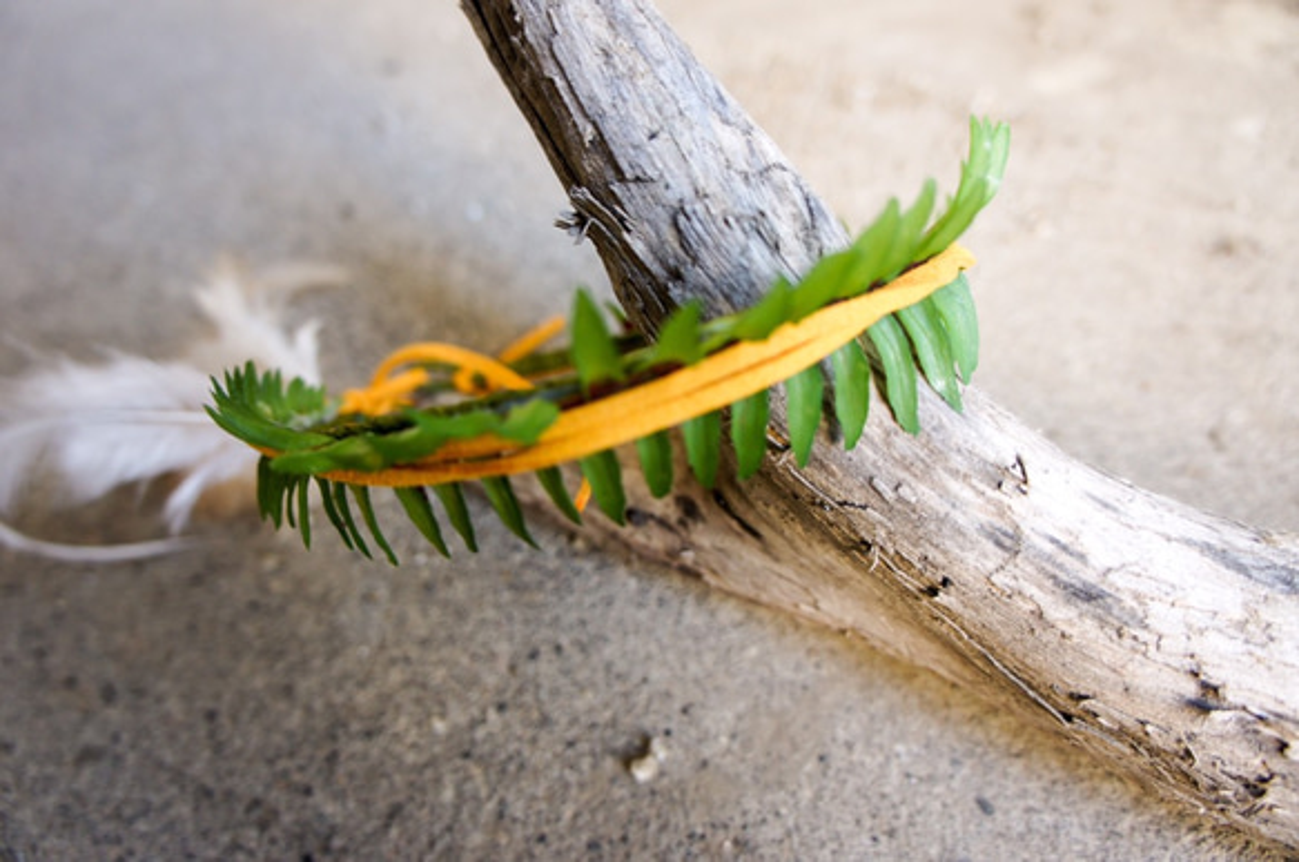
(1) How far from the camera would you say the green fern leaf at pixel <896, 373> is? Answer in a sentence.
Solution: Measured from the camera, the green fern leaf at pixel <896, 373> is 0.341 m away.
(2) Measure the knotted yellow cord at pixel <653, 395> to pixel <197, 733>, straight line. Answer in a sentence.
Solution: The 3D distance between the knotted yellow cord at pixel <653, 395> and pixel <197, 733> comes to 0.216 m.
(3) Depth to pixel <1068, 526>, please. Answer in a sentence.
Solution: Pixel <1068, 526> sits 0.358 m from the camera.
(4) For this image, is the green foliage at pixel <629, 366> less than 0.6 m away from the camera? Answer yes or no.
Solution: Yes.
